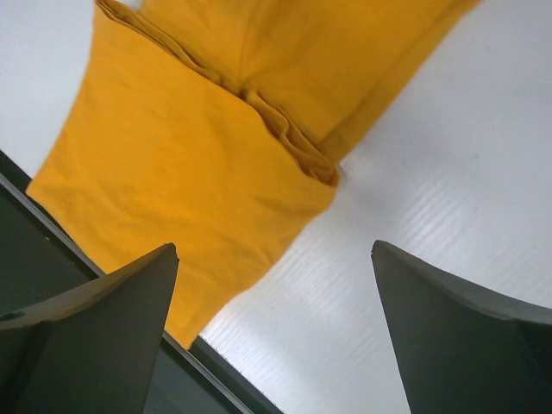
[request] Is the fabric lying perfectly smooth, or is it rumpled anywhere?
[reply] It is mostly flat but bunched up into a ridge of folds across it.
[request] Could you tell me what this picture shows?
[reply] A gripper's two dark fingers are over a pale surface where an orange-yellow cloth lies with a bunched fold, next to a dark edge at the lower left.
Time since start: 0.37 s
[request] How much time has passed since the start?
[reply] 0.37 s
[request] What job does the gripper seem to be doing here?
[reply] Handling or folding a cloth
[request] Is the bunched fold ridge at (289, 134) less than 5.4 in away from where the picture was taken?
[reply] No
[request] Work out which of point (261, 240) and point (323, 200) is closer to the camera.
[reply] point (323, 200)
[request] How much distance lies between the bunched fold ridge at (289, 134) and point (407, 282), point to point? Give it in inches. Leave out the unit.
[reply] 5.9
